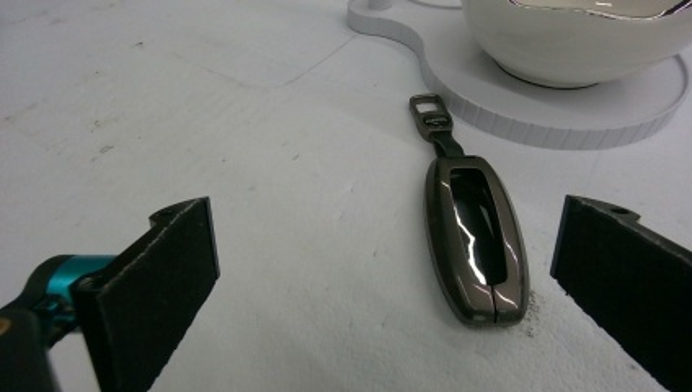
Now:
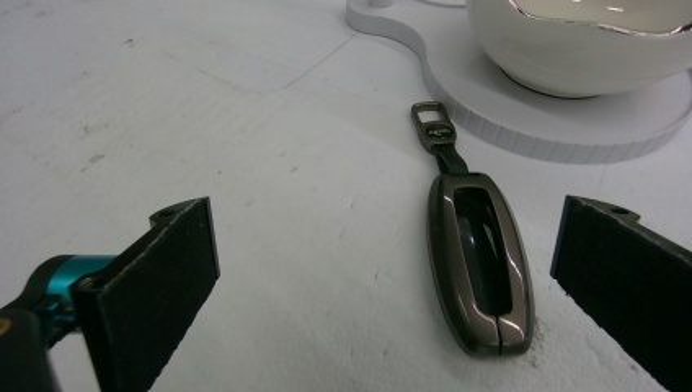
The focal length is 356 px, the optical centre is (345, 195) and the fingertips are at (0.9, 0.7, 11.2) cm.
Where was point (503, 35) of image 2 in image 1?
[496, 28]
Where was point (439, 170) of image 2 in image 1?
[435, 154]
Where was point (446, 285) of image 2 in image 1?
[443, 259]
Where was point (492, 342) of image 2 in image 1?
[487, 309]
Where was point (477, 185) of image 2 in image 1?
[473, 167]
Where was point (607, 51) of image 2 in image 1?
[596, 36]
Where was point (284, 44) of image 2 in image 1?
[287, 45]
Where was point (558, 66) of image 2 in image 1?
[550, 54]
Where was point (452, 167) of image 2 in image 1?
[449, 151]
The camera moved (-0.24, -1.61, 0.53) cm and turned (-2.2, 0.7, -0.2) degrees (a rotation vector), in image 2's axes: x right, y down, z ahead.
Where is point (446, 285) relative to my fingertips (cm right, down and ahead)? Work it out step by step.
Same point in image 1: (443, 259)
Lens distortion: small
Without the rotation = (443, 259) rotated by (2.2, -0.7, 0.2) degrees = (438, 245)
Shift in y = 245 - 285 = -40 px
Pixels from centre = 245 - 195 = 50 px
Depth = (focal length × move down - pixels from centre × move ahead) / shift = (356 × (-1.61) - 50 × 0.53) / (-40) = (-573.16 - 26.5) / (-40) = -599.66 / (-40) = 15.0 cm
Right of the camera = (x - centre x) × depth / focal length = (446 - 345) × 15.0 / 356 = 4.3 cm
Down from the camera = (y - centre y) × depth / focal length = (285 - 195) × 15.0 / 356 = 3.8 cm
Offset = (right, down, depth) - fingertips = (4.3, 3.8, 15.0) - (0.9, 0.7, 11.2) = (3.4, 3.1, 3.8) cm
Between the fingers? no
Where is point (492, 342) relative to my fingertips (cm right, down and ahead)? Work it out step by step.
Same point in image 1: (487, 309)
Lens distortion: small
Without the rotation = (487, 309) rotated by (2.2, -0.7, 0.2) degrees = (480, 294)
Shift in y = 294 - 342 = -48 px
Pixels from centre = 294 - 195 = 99 px
Depth = (focal length × move down - pixels from centre × move ahead) / shift = (356 × (-1.61) - 99 × 0.53) / (-48) = (-573.16 - 52.47) / (-48) = -625.63 / (-48) = 13.0 cm
Right of the camera = (x - centre x) × depth / focal length = (492 - 345) × 13.0 / 356 = 5.4 cm
Down from the camera = (y - centre y) × depth / focal length = (342 - 195) × 13.0 / 356 = 5.4 cm
Offset = (right, down, depth) - fingertips = (5.4, 5.4, 13.0) - (0.9, 0.7, 11.2) = (4.5, 4.7, 1.8) cm
Between the fingers? no
